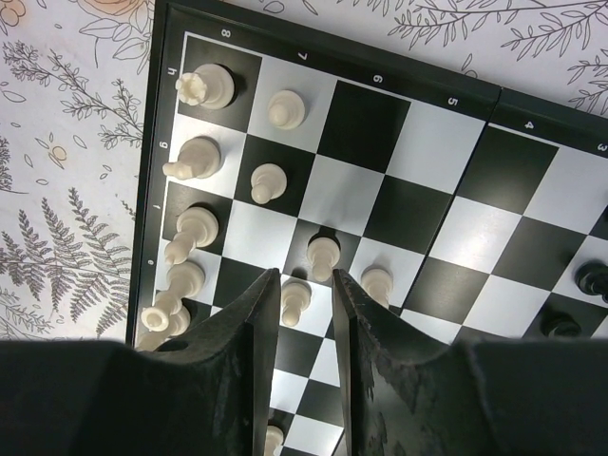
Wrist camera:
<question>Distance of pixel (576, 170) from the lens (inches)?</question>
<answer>About 6.1in from the camera.</answer>
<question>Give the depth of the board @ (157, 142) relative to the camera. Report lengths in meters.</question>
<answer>0.168m or so.</answer>
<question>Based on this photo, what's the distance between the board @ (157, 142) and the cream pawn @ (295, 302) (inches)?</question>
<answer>Somewhere around 3.9in.</answer>
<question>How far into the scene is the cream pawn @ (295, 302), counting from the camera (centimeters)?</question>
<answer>18.3cm from the camera.</answer>
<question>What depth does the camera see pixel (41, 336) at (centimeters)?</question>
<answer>Roughly 24.6cm from the viewpoint.</answer>
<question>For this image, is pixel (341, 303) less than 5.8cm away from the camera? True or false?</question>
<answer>false</answer>
